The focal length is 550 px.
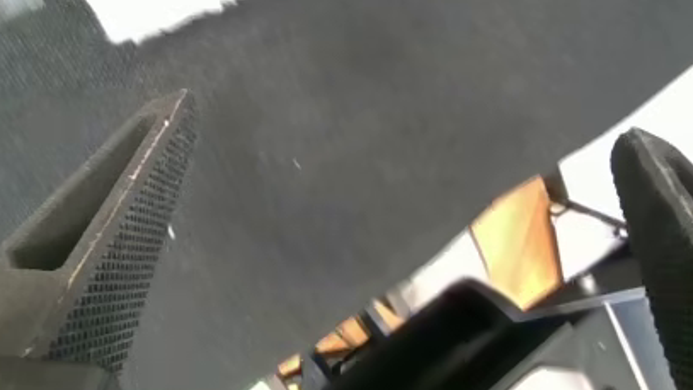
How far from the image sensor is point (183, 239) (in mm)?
196

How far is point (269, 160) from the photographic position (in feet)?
0.67

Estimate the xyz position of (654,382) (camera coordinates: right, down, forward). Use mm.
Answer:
(183, 111, 328)

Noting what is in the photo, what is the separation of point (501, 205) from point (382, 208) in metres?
0.07

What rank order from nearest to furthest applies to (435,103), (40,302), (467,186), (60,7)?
(40,302), (60,7), (435,103), (467,186)

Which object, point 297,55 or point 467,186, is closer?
point 297,55

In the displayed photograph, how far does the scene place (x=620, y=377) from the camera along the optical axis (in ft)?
1.07

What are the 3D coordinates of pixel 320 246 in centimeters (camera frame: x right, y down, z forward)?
(-1.0, 2.0, 22.2)

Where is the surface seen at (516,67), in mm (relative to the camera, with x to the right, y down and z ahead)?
(76, -57, 244)

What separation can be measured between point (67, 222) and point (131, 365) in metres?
0.13

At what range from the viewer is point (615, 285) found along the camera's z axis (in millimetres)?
320

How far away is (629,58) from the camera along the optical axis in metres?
0.28

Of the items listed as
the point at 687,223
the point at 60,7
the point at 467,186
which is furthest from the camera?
the point at 467,186

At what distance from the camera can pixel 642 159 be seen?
10.7 cm

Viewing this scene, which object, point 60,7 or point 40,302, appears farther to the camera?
point 60,7

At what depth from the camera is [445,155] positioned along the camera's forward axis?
0.785 feet

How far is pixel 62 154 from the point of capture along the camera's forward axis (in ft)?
0.56

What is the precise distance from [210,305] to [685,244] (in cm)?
16.2

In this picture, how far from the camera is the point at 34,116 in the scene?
0.16 meters

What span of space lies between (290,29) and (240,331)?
0.380ft

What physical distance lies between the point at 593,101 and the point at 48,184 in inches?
9.52

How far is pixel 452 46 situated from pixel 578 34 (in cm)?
7.3

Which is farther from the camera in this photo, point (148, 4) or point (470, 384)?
point (470, 384)
